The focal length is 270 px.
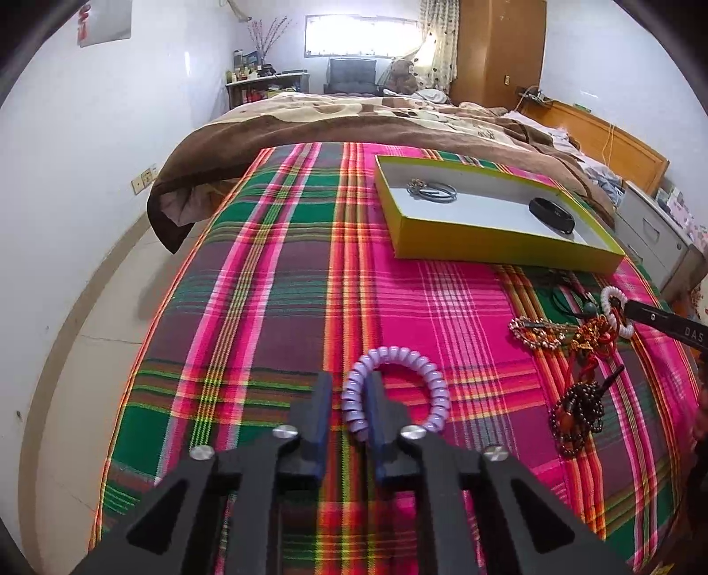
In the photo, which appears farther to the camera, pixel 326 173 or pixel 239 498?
pixel 326 173

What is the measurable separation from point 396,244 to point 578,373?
0.518 feet

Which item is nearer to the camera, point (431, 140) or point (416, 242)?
point (416, 242)

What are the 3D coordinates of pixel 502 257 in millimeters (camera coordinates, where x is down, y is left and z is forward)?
(-41, -120, 189)

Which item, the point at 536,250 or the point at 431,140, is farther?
the point at 431,140

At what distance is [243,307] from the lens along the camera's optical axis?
0.515 ft

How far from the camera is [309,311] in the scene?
0.517 feet

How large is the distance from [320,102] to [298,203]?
1096 mm

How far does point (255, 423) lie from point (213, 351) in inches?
1.92

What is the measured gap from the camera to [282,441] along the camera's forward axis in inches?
2.88

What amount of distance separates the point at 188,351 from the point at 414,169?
283mm

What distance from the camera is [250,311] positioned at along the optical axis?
0.511 ft

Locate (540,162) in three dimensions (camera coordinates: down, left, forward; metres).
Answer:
(-0.523, -0.676, 0.688)

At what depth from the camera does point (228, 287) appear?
0.167m

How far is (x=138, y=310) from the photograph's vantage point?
2.640ft

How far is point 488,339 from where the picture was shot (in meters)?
0.149

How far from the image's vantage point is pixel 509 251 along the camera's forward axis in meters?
0.185
